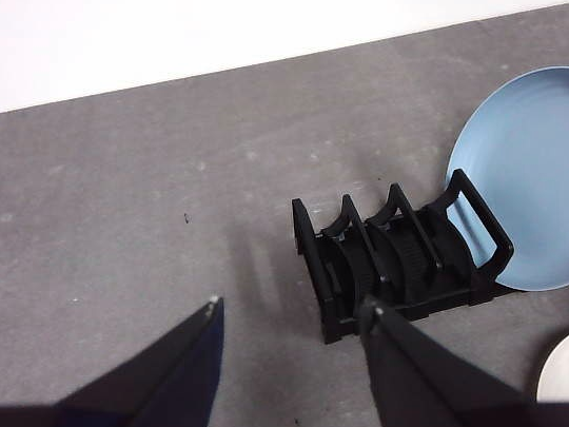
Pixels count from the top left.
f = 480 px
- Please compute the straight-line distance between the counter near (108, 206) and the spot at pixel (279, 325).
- Roughly 27.1 cm
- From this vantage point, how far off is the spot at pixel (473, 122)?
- Roughly 50.2 cm
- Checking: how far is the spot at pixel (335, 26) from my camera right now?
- Roughly 76.5 cm
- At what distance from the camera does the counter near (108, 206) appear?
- Roughly 59.4 cm
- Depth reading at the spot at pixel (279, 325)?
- Roughly 47.4 cm
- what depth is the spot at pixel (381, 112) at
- Roughly 67.4 cm
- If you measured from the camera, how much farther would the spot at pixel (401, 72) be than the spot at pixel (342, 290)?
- Roughly 26.0 cm
